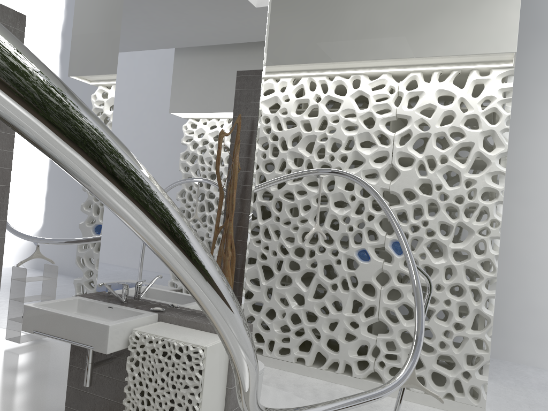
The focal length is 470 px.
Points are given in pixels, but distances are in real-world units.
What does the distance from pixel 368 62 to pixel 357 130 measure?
2.17ft

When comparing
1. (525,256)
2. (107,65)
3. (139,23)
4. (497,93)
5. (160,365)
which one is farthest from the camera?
(525,256)

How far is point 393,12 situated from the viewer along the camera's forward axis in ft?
14.0

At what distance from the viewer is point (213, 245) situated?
2.79 m

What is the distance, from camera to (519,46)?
20.4 feet

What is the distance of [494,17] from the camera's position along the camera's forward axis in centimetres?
391

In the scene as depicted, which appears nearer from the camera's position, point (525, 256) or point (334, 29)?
point (334, 29)

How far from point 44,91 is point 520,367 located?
6.70 metres

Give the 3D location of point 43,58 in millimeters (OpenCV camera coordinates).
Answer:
(-4896, -3133, 10086)

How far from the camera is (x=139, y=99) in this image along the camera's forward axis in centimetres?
308

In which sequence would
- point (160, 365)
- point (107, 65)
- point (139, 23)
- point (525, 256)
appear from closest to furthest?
point (160, 365) < point (139, 23) < point (107, 65) < point (525, 256)

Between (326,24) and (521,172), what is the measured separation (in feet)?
11.2

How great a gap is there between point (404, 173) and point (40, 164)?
26.9 ft

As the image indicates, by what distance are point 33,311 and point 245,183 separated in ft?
4.56

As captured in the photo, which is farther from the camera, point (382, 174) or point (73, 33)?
point (73, 33)

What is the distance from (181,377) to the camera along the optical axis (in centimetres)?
238

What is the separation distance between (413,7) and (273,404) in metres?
3.56

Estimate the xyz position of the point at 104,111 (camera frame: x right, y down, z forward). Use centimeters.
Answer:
(-222, -123, 623)

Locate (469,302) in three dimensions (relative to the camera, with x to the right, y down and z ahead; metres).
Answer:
(1.75, 0.87, 4.26)

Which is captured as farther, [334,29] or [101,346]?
[334,29]

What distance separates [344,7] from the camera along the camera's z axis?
4467 millimetres

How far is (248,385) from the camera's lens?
1113mm

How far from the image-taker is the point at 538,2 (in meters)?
6.16
